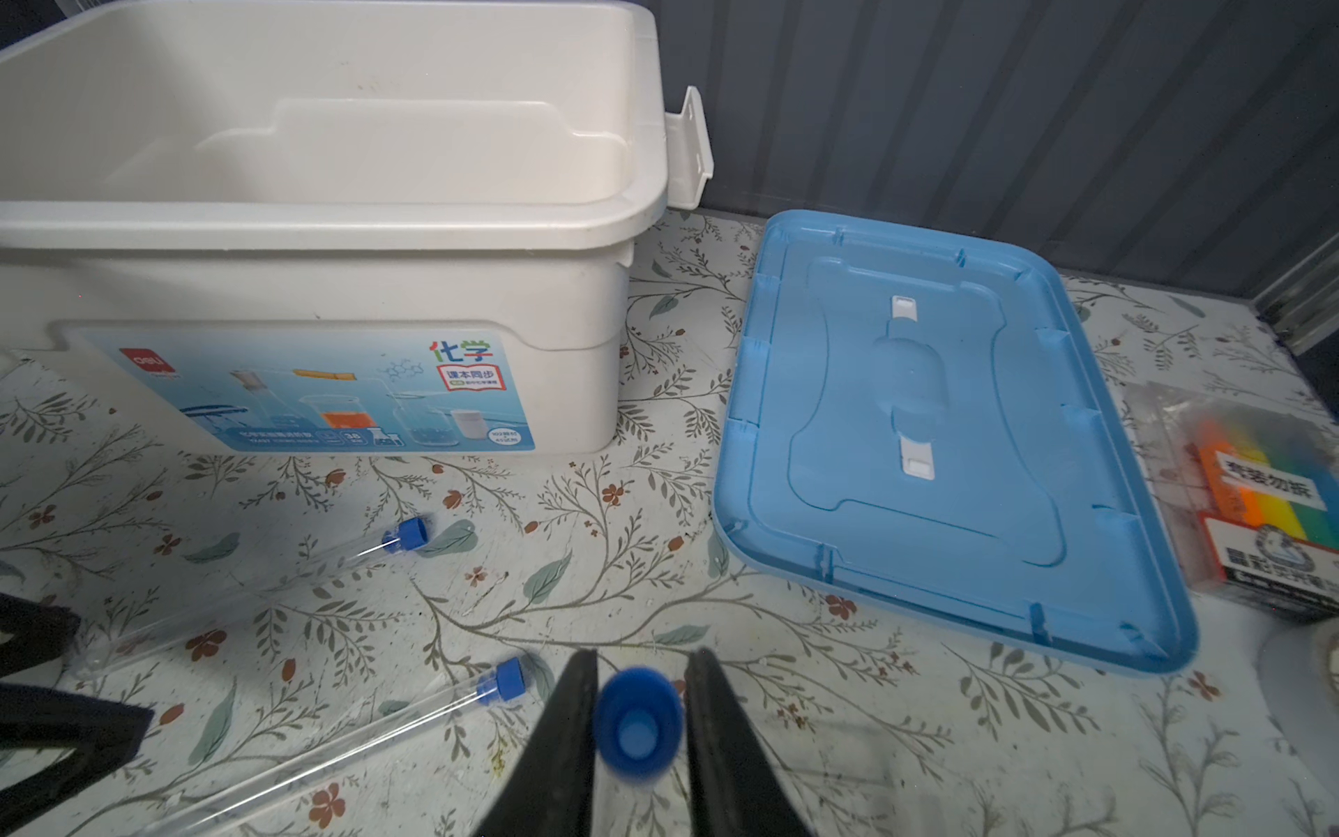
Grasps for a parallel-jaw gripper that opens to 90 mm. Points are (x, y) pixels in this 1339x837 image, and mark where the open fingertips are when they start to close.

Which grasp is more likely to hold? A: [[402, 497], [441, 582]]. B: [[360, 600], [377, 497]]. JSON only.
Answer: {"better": "A", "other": "slips"}

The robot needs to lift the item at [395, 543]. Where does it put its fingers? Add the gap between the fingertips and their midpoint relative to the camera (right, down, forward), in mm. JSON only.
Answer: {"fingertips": [[401, 515], [404, 575]], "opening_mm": 35, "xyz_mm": [-136, 72, 264]}

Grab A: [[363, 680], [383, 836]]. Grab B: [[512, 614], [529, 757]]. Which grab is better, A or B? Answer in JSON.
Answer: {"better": "B", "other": "misses"}

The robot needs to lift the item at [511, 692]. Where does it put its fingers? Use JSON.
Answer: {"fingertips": [[475, 627], [506, 768]]}

